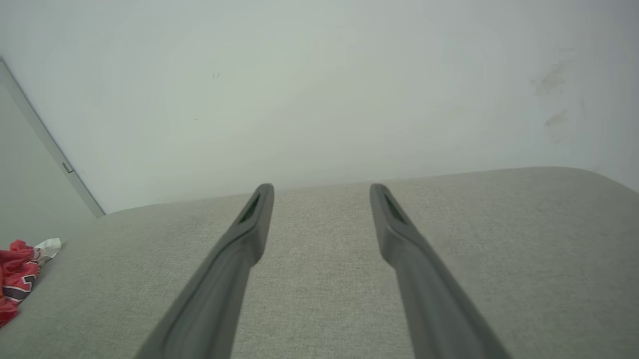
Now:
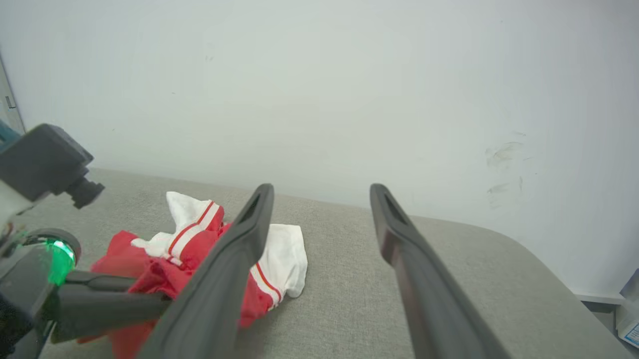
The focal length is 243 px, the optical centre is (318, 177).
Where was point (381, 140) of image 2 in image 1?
[407, 103]
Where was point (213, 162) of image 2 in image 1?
[249, 172]
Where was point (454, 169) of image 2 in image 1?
[499, 111]
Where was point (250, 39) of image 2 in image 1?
[248, 42]
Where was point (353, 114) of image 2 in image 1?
[370, 85]
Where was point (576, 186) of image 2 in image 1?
out of view
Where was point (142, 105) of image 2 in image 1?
[173, 138]
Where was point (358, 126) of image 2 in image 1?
[379, 95]
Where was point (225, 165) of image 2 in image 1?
[260, 172]
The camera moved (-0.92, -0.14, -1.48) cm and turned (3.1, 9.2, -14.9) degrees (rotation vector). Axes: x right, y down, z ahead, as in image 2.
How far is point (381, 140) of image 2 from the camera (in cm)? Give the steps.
Same point in image 1: (407, 103)
Lens distortion: small
Without the rotation = (407, 103) rotated by (-3.1, -9.2, 14.9) degrees = (378, 139)
Disparity in x = 378 - 381 = -3 px, too small to triangulate
Depth by eye ~ 60.7 cm
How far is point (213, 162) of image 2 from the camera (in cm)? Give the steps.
Same point in image 1: (249, 172)
Lens distortion: small
Without the rotation = (249, 172) rotated by (-3.1, -9.2, 14.9) degrees = (207, 161)
Disparity in x = 207 - 213 = -6 px, too small to triangulate
Depth by eye ~ 67.4 cm
